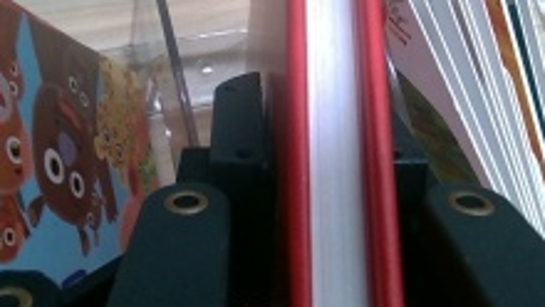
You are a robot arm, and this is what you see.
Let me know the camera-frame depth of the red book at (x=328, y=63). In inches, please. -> Roughly 3 inches.
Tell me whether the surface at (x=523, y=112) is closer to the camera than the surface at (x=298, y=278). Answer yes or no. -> no
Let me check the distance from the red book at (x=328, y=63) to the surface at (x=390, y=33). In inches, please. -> roughly 6 inches
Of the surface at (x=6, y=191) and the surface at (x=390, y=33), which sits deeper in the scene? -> The surface at (x=390, y=33) is deeper.
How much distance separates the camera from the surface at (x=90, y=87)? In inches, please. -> About 9 inches.
